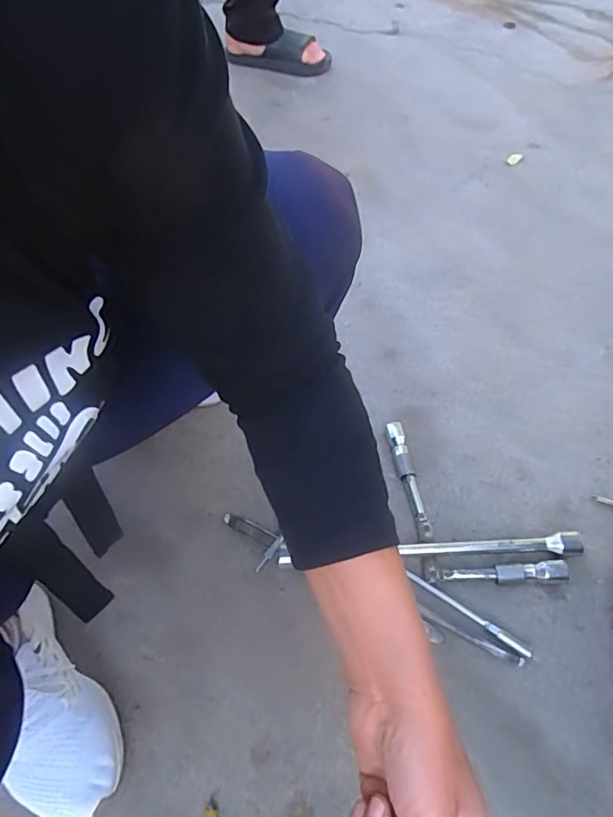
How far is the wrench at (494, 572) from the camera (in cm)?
57.3
